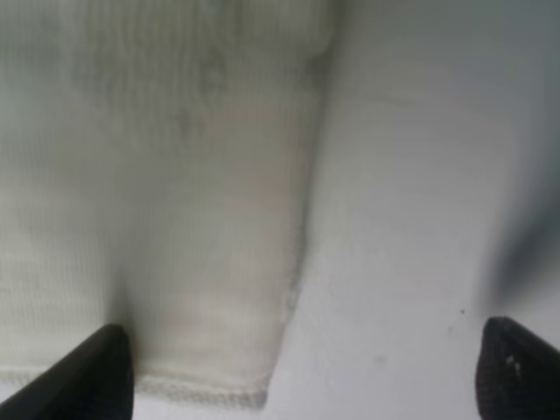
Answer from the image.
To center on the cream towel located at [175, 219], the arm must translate left.
